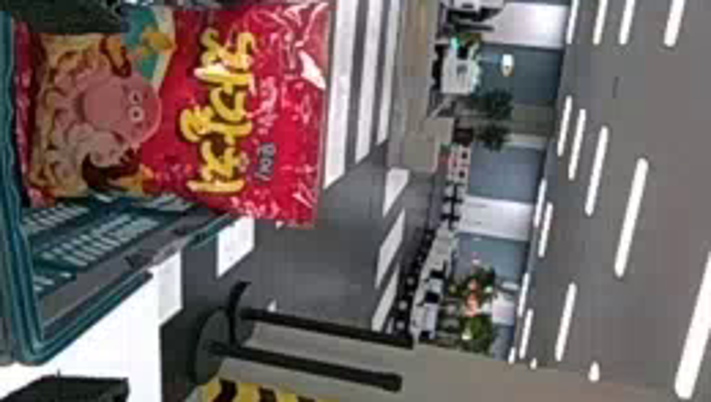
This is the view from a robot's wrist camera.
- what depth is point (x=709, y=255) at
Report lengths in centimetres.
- 404.7 cm
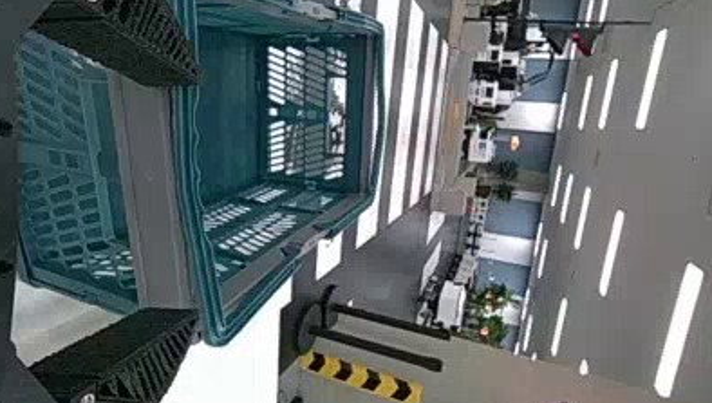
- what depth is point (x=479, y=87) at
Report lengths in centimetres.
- 834.8 cm
